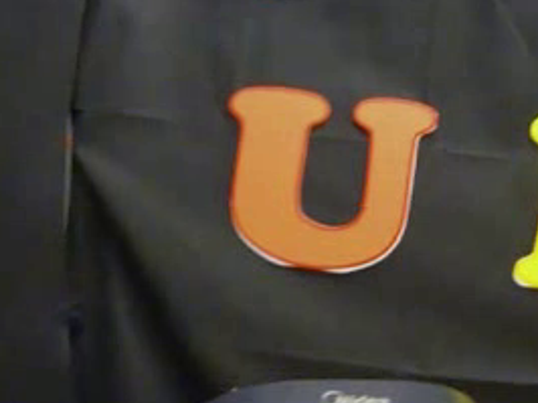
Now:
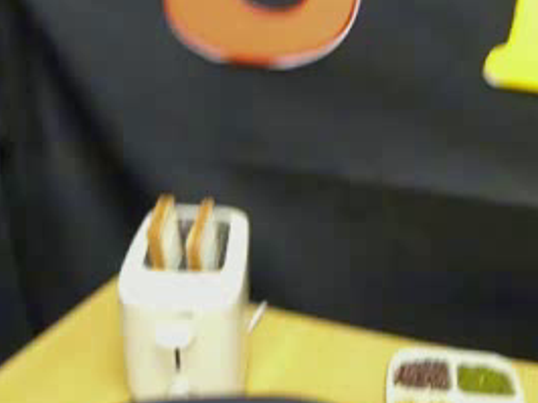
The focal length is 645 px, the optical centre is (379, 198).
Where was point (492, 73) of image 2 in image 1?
[520, 278]
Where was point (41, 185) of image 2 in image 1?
[109, 365]
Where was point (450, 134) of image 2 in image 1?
[483, 327]
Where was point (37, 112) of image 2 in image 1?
[106, 292]
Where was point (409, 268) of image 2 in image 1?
out of view
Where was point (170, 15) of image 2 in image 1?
[237, 223]
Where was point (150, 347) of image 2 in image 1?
out of view
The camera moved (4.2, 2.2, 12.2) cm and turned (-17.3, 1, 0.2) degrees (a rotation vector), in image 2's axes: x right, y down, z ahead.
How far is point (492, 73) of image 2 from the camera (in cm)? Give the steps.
In image 1: (520, 278)
Lens distortion: too large to triangulate
Estimated depth ≈ 75.1 cm
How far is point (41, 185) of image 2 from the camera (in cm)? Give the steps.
In image 1: (109, 365)
Lens distortion: too large to triangulate
Estimated depth ≈ 87.9 cm
